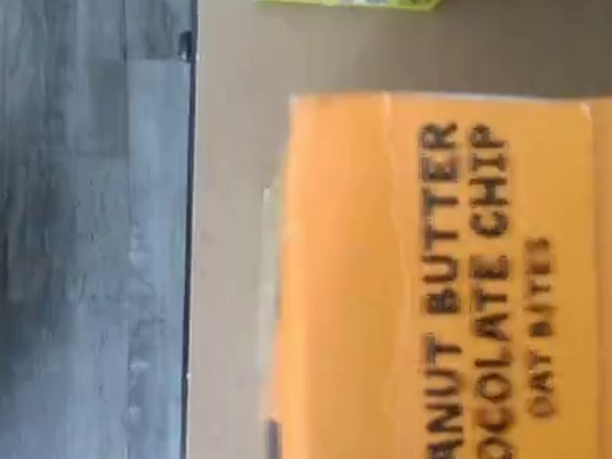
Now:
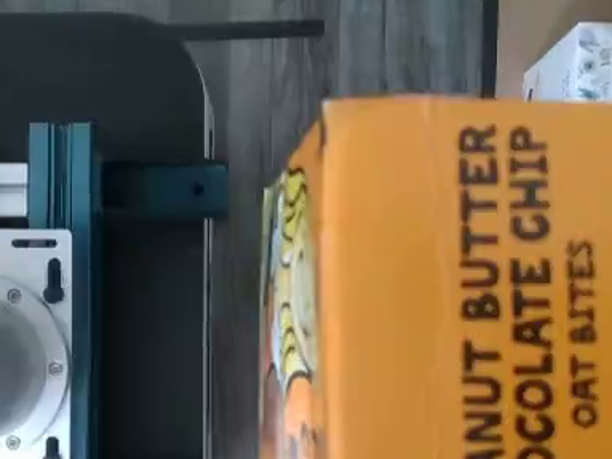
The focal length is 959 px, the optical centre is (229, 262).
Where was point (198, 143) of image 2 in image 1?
out of view
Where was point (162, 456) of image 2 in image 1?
out of view
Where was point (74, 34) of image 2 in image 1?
out of view
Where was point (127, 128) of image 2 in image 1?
out of view
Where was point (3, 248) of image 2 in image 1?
out of view
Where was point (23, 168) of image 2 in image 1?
out of view
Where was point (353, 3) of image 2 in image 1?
out of view
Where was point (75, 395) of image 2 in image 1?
out of view
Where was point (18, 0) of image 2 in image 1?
out of view
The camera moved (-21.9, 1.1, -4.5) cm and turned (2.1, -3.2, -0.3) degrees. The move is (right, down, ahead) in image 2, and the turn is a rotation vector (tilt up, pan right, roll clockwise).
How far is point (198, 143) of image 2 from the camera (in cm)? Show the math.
Same point in image 1: out of view, so can't triangulate
Depth ≈ 71.7 cm
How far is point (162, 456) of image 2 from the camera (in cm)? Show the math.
Same point in image 1: out of view, so can't triangulate
Depth ≈ 71.2 cm
